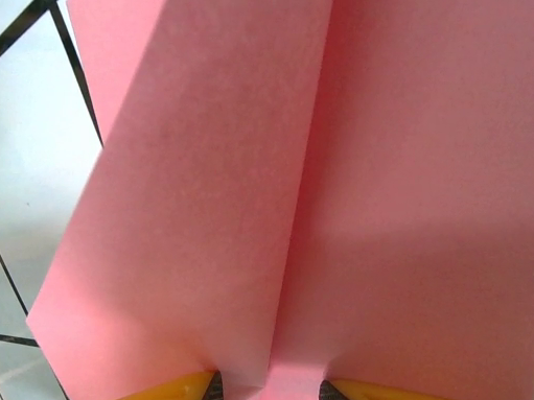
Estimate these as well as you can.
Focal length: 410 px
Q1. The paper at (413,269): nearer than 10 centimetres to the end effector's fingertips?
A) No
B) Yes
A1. B) Yes

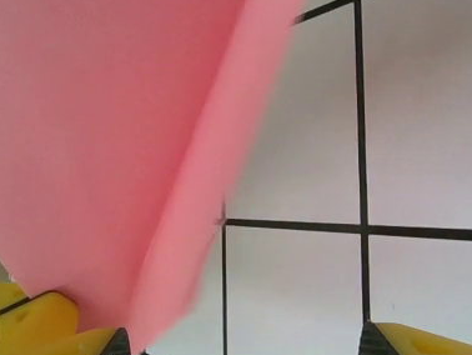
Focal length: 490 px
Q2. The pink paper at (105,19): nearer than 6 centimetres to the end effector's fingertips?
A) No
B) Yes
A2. A) No

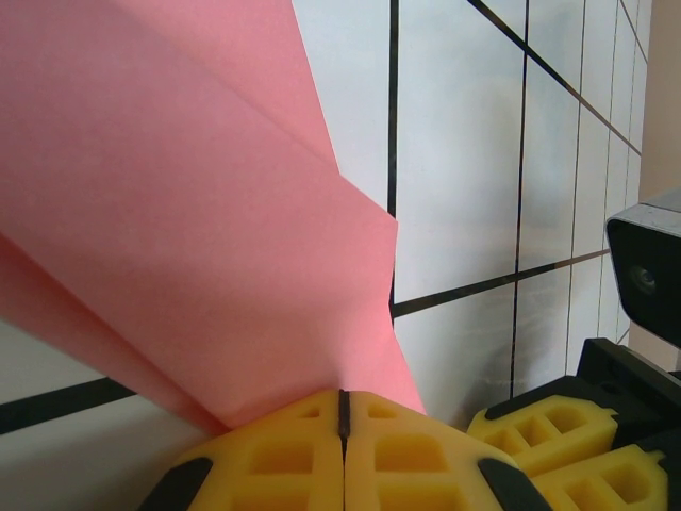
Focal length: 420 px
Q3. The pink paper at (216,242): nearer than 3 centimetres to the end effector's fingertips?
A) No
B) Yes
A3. A) No

